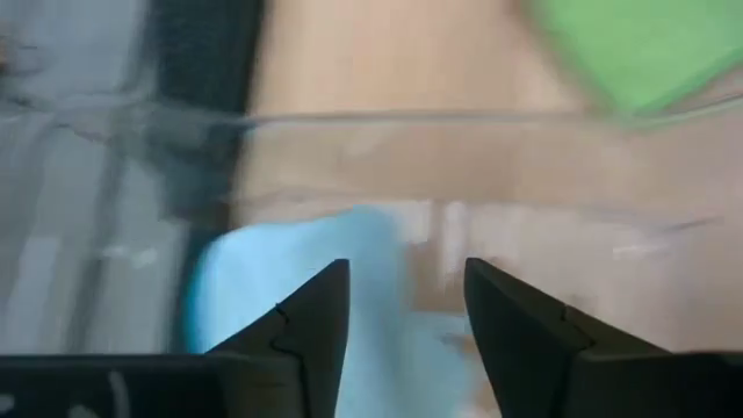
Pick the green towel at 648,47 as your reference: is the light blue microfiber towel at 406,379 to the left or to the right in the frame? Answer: left
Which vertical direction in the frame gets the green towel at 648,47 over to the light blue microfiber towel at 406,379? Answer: down
